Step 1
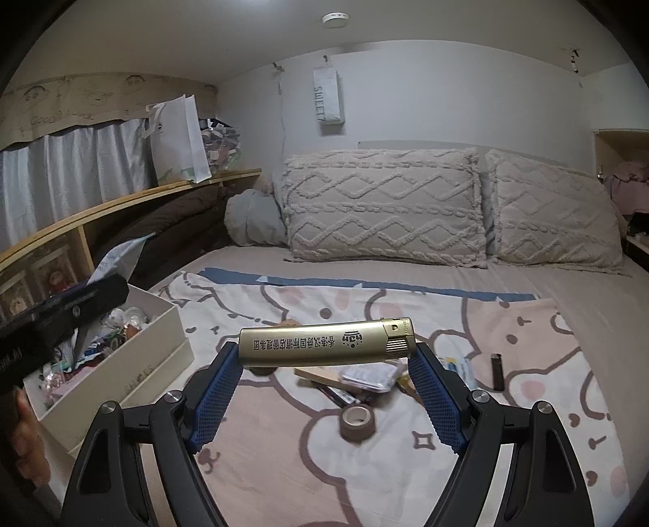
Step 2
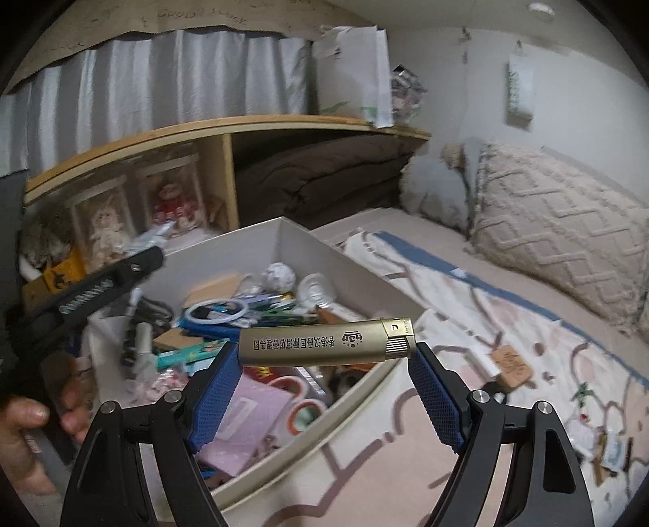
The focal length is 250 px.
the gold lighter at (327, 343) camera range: 106 millimeters
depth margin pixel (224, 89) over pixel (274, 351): 491 millimeters
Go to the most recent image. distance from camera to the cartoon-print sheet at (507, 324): 357 millimeters
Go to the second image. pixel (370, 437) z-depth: 233 millimeters
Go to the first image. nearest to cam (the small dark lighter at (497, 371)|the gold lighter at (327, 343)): The gold lighter
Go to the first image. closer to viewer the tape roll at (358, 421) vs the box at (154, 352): The tape roll
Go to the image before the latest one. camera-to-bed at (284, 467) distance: 213 millimeters
